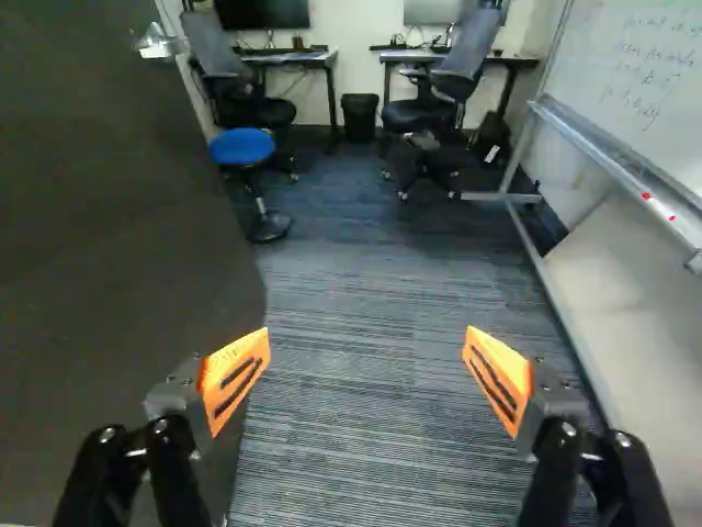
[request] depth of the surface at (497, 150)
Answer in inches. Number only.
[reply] 88.9
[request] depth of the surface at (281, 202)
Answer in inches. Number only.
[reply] 77.2
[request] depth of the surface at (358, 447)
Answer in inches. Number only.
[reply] 34.5
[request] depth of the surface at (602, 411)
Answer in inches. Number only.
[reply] 36.3
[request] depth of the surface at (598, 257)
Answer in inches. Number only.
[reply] 42.9
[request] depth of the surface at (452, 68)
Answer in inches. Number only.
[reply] 65.2
